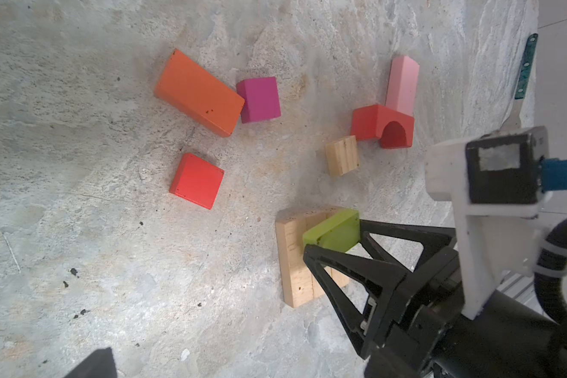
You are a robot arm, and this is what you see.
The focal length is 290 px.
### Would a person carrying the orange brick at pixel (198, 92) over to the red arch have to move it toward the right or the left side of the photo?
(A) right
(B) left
A

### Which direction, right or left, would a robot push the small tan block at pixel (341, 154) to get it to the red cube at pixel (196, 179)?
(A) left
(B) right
A

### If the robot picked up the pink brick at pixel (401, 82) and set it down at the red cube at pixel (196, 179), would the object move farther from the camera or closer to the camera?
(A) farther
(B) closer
B

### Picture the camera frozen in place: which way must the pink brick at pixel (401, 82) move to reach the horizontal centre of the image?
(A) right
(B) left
B

